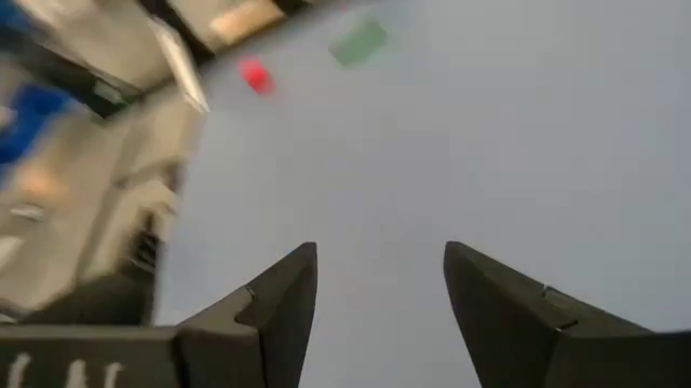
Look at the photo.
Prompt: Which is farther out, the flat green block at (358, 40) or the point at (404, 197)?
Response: the flat green block at (358, 40)

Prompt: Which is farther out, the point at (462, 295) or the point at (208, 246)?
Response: the point at (208, 246)

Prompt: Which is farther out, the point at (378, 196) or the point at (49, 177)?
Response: the point at (49, 177)

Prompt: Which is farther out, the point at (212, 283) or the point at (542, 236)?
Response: the point at (212, 283)

